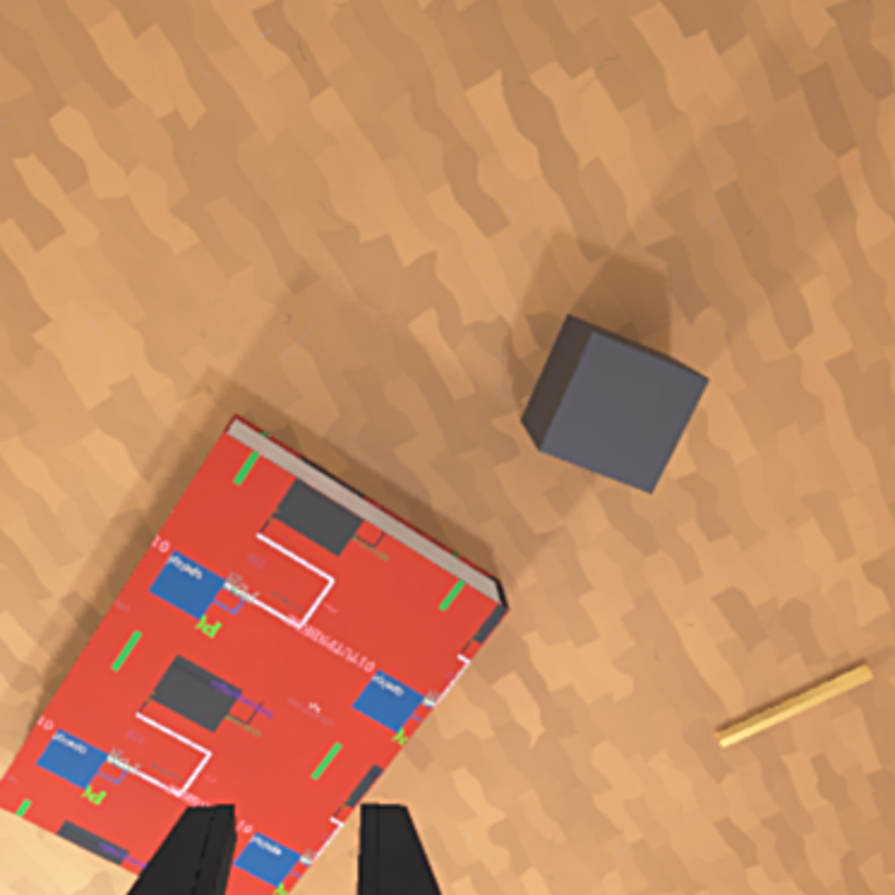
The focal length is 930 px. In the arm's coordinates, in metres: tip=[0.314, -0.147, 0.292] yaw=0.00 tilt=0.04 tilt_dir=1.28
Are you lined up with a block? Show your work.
Block: at (610, 404)
Where the gripper would land: (355, 356)
Error right in the picture: about 0.098 m
Error up in the picture: about -0.009 m
Picture right, in the arm's axes = (cos(yaw), sin(yaw)) = (cos(0.00), sin(0.00)) = (1.000, 0.000)
Picture up, in the arm's axes = (-sin(yaw), cos(yaw)) = (0.000, 1.000)
Move = error right * picture right + error up * picture up = 0.098 * (1.000, 0.000) + (-0.009) * (0.000, 1.000) = (0.098, -0.009) m
Target = tip + move = (0.314, -0.147) + (0.098, -0.009) = (0.412, -0.156) m
Length of the move = sqrt(0.098^2 + (-0.009)^2) = 0.098 m
Lined up (within 0.02 m)? 0.098 >= 0.02, so no
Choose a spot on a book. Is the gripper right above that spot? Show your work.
Book: at (253, 670)
Where the gripper would land: (355, 356)
Error right in the picture: about -0.044 m
Error up in the picture: about -0.131 m
Picture right, in the arm's axes = (cos(yaw), sin(yaw)) = (cos(0.00), sin(0.00)) = (1.000, 0.000)
Picture up, in the arm's axes = (-sin(yaw), cos(yaw)) = (0.000, 1.000)
Move = error right * picture right + error up * picture up = -0.044 * (1.000, 0.000) + (-0.131) * (0.000, 1.000) = (-0.044, -0.131) m
Target = tip + move = (0.314, -0.147) + (-0.044, -0.131) = (0.270, -0.278) m
Length of the move = sqrt((-0.044)^2 + (-0.131)^2) = 0.138 m
Lined up (within 0.02 m)? 0.138 >= 0.02, so no
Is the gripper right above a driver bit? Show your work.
Driver bit: at (795, 704)
Where the gripper would land: (355, 356)
Error right in the picture: about 0.212 m
Error up in the picture: about -0.166 m
Picture right, in the arm's axes = (cos(yaw), sin(yaw)) = (cos(0.00), sin(0.00)) = (1.000, 0.000)
Picture up, in the arm's axes = (-sin(yaw), cos(yaw)) = (0.000, 1.000)
Move = error right * picture right + error up * picture up = 0.212 * (1.000, 0.000) + (-0.166) * (0.000, 1.000) = (0.212, -0.166) m
Target = tip + move = (0.314, -0.147) + (0.212, -0.166) = (0.526, -0.313) m
Length of the move = sqrt(0.212^2 + (-0.166)^2) = 0.269 m
Lined up (within 0.02 m)? 0.269 >= 0.02, so no
